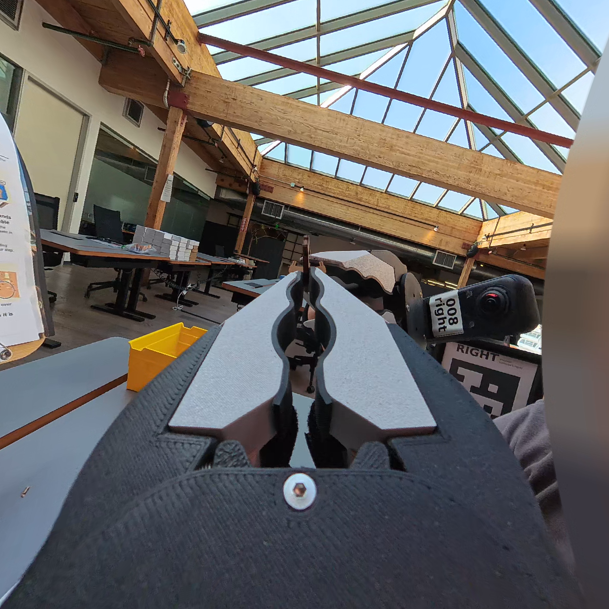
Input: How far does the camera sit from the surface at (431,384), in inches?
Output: approximately 2.9 inches
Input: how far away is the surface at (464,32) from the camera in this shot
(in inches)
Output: approximately 176.5 inches
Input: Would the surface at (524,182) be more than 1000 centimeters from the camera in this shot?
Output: no
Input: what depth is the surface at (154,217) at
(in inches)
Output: approximately 174.9 inches
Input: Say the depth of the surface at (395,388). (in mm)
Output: approximately 74 millimeters
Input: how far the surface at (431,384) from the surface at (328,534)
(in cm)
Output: approximately 4.4 centimeters
